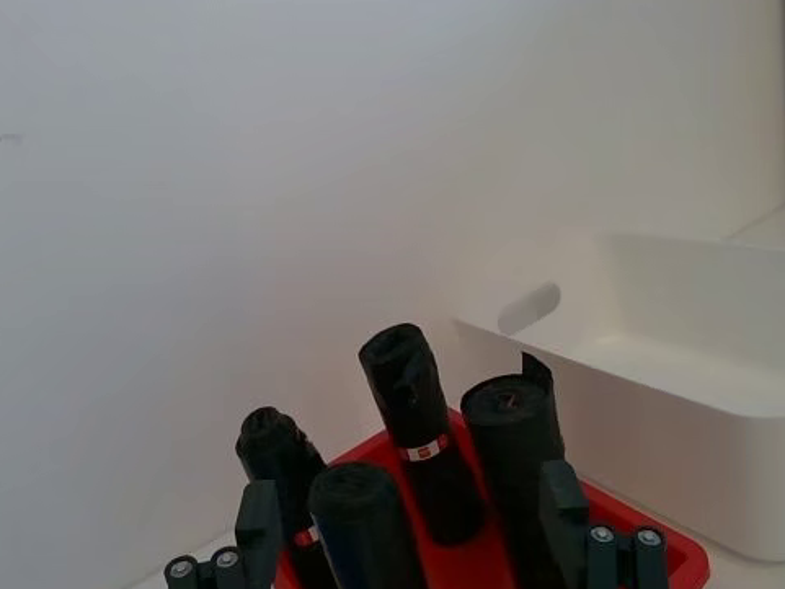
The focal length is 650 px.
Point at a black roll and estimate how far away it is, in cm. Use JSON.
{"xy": [397, 359], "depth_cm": 39.3}
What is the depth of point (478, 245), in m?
0.618
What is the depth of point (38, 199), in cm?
42.9
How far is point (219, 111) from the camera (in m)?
0.479
